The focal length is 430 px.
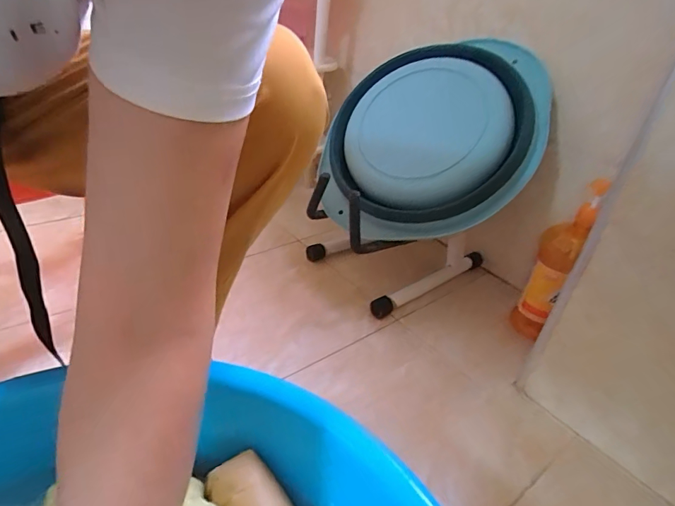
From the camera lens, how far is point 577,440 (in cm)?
57.3

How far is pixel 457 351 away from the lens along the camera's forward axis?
27.70 inches

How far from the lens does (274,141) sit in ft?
1.02

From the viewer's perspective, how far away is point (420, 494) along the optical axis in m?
0.32

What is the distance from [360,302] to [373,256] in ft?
0.46

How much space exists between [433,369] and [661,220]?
427 mm

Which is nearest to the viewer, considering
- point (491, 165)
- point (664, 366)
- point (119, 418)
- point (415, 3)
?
point (119, 418)

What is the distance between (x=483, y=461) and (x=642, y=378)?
8.53 inches

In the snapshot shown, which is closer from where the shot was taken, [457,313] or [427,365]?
[427,365]

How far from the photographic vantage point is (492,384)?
0.65m

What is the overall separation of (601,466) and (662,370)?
0.15m

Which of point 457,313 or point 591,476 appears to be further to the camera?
point 457,313

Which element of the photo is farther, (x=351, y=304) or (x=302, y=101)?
(x=351, y=304)

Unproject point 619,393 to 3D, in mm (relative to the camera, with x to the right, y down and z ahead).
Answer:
(365, 182, 559)

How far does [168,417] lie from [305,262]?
631 millimetres

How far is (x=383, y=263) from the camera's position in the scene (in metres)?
0.87

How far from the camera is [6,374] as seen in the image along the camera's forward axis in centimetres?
58.4

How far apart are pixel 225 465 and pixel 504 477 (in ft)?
1.10

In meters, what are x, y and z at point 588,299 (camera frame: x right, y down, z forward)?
(0.341, 0.064, 0.589)

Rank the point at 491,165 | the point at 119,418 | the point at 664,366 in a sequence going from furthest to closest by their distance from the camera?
the point at 491,165
the point at 664,366
the point at 119,418

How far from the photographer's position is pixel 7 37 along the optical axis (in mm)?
214

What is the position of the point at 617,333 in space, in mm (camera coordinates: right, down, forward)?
(354, 102, 546)

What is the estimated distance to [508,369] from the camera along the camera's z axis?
667 mm
